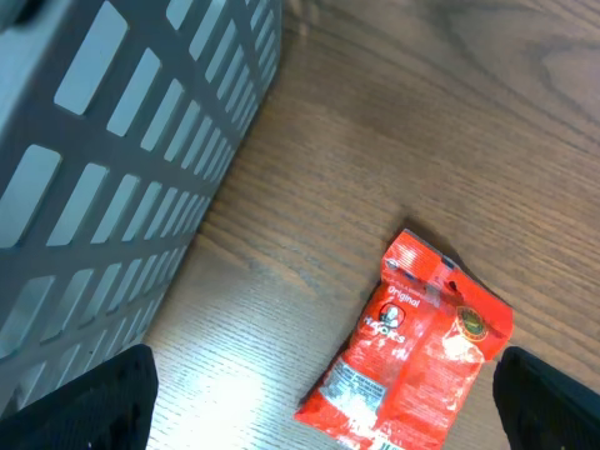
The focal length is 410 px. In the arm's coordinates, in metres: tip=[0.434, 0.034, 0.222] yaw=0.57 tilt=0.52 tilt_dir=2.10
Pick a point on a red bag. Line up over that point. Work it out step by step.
Red bag: pixel (413, 344)
Going straight down, the gripper lands at: (314, 287)
Error right in the picture: about 0.071 m
Error up in the picture: about -0.037 m
Picture right, in the arm's axes = (cos(yaw), sin(yaw)) = (cos(0.57), sin(0.57)) = (0.842, 0.540)
Picture up, in the arm's axes = (-sin(yaw), cos(yaw)) = (-0.540, 0.842)
Move = error right * picture right + error up * picture up = 0.071 * (0.842, 0.540) + (-0.037) * (-0.540, 0.842) = (0.080, 0.007) m
New position = tip + move = (0.434, 0.034) + (0.080, 0.007) = (0.514, 0.041) m
Length of the move = sqrt(0.080^2 + 0.007^2) = 0.080 m
Lined up before moving (within 0.02 m)? 0.080 >= 0.02, so no
